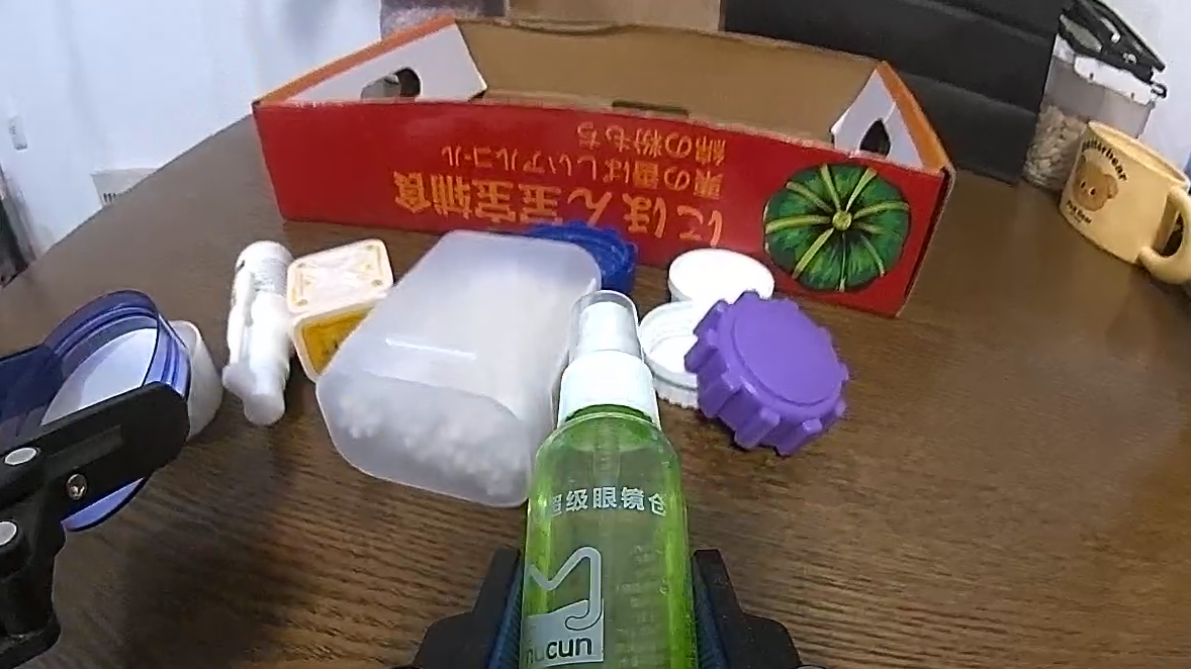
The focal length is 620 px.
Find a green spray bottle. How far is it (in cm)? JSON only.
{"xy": [608, 628], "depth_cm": 9.1}
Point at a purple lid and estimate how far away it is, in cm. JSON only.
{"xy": [769, 370], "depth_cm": 17.7}
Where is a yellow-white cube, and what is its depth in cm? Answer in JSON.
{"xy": [340, 304], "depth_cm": 18.9}
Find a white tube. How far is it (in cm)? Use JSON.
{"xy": [259, 324], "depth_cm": 19.2}
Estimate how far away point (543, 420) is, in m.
0.155
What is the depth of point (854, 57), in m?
0.351
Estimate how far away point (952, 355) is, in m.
0.229
